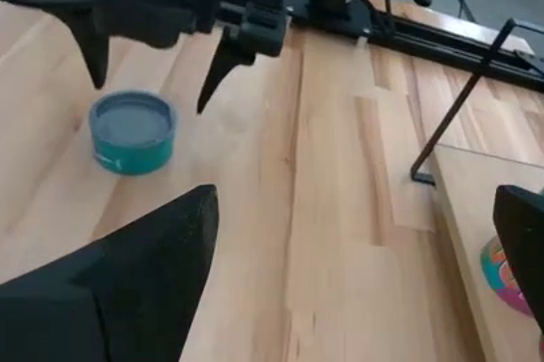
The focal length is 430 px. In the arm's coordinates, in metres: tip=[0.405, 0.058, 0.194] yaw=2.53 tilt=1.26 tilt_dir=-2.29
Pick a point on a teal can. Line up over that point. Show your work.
Teal can: at (132, 115)
Spot straight below the gripper: below the image
Gap right in the image ≈ -0.118 m
Gap up in the image ≈ 0.201 m
Image right, in the arm's axes = (cos(yaw), sin(yaw)) = (cos(2.53), sin(2.53)) = (-0.819, 0.574)
Image up, in the arm's axes = (-sin(yaw), cos(yaw)) = (-0.574, -0.819)
Move = gap right × image right + gap up × image up = -0.118 × (-0.819, 0.574) + 0.201 × (-0.574, -0.819) = (-0.019, -0.232) m
Goal = tip + move = (0.405, 0.058) + (-0.019, -0.232) = (0.386, -0.174) m
Length of the move = √((-0.019)² + (-0.232)²) = 0.233 m
Lined up before the move (within 0.02 m)? 0.233 ≥ 0.02, so no
